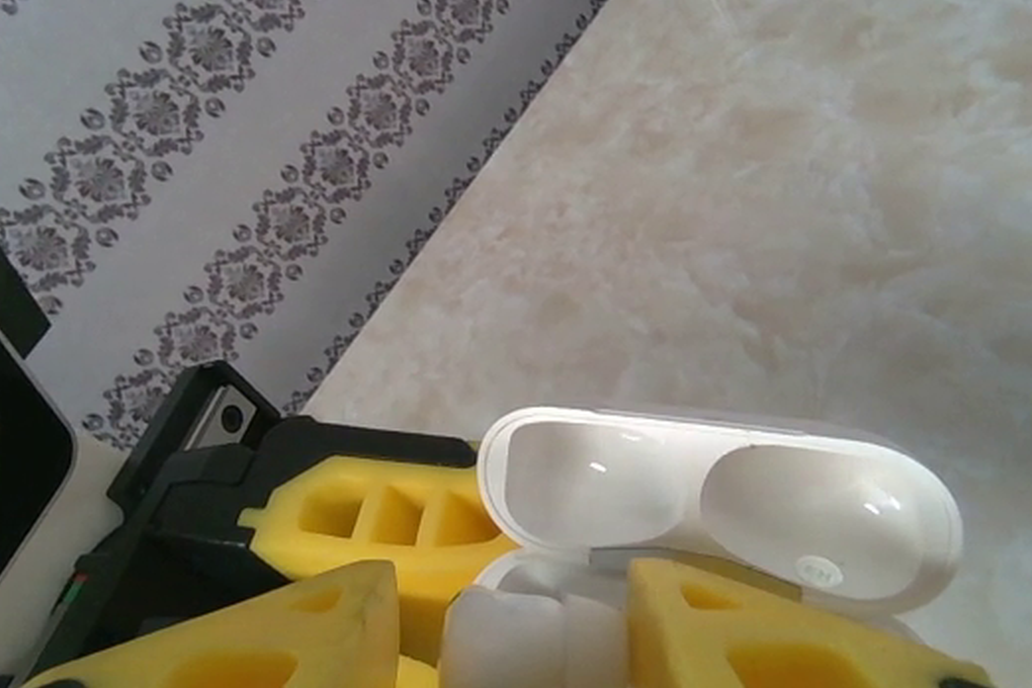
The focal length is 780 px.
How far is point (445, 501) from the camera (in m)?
0.121
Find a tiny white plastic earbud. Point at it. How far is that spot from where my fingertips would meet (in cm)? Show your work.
Where the fingertips would meet: pixel (513, 598), depth ≈ 9.3 cm
Tiny white plastic earbud: pixel (522, 653), depth ≈ 8.6 cm
Ahead = object depth − fingertip depth = 8.6 − 9.3 = -0.7 cm
Right of the fingertips ≈ 0.1 cm
Down from the fingertips ≈ 0.3 cm
Distance = √(ahead² + right² + down²) = √((-0.7)² + 0.1² + 0.3²) = 0.8 cm
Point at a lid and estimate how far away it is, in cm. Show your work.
Position in the image: (827, 509)
Opposite edges: (482, 445), (960, 544)
Size in pixels = √((960 − 482)² + (544 − 445)²) = 488 px
Physical size ≈ 6.0 cm
Distance from the camera = focal length × physical size ÷ size in pixels = 780 × 6.0 ÷ 488 = 9.6 cm
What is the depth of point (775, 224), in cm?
45.7
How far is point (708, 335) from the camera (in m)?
0.442
